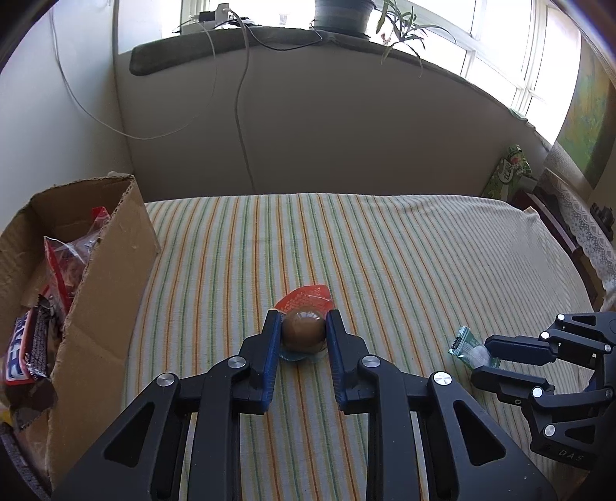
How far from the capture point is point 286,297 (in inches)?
5.31

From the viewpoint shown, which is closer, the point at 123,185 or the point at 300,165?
the point at 123,185

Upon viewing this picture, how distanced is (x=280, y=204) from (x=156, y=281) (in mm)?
122

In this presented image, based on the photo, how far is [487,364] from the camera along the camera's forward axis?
110mm

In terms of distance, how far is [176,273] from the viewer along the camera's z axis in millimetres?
148

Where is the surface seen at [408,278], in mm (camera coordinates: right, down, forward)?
(80, 17, 168)

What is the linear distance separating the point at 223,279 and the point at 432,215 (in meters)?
0.21

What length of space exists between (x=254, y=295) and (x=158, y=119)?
1.643 feet

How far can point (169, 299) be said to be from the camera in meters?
0.14

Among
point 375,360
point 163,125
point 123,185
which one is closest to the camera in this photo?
point 375,360

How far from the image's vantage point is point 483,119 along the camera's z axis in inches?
18.89

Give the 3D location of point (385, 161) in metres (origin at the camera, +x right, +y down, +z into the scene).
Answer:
(0.217, -0.250, 0.569)

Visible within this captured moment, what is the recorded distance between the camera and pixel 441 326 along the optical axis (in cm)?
14.4

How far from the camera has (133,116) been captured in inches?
14.32

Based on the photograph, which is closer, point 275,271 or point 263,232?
point 275,271

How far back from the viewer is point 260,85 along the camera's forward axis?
0.39 metres

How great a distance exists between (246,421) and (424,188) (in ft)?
2.48

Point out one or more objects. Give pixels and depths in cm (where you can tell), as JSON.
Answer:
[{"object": "green packet", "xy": [508, 171]}, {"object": "cardboard box", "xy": [100, 278], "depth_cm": 8.2}, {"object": "red wrapper", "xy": [302, 330], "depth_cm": 11.1}, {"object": "mint", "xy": [471, 348], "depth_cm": 11.7}, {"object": "striped cloth", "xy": [346, 239], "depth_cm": 18.7}]
